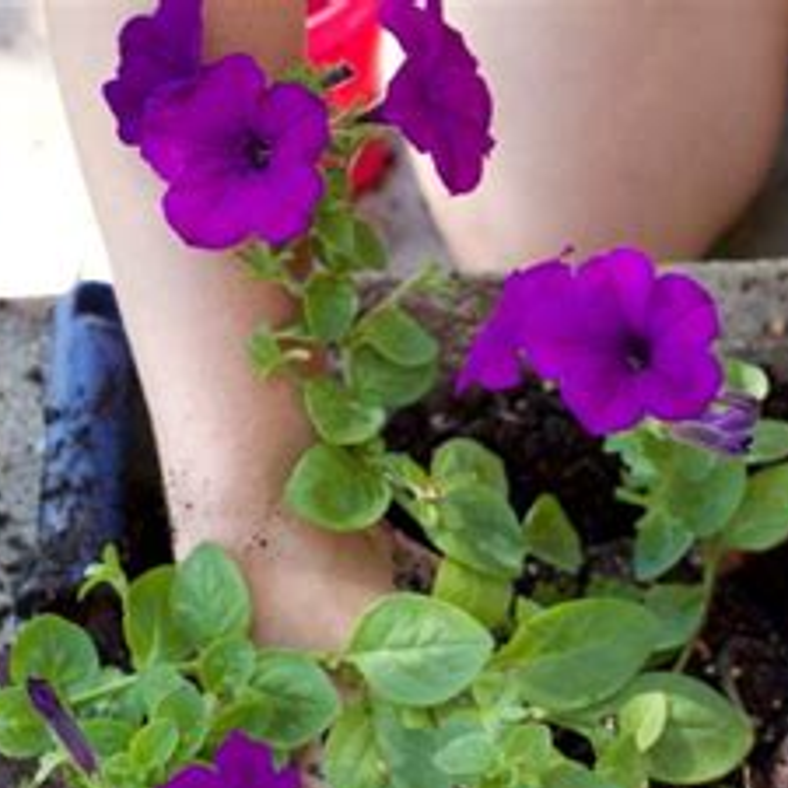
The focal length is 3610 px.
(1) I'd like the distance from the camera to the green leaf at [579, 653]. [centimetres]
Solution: About 89.3 cm
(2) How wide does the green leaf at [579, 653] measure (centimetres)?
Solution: About 2.6 cm
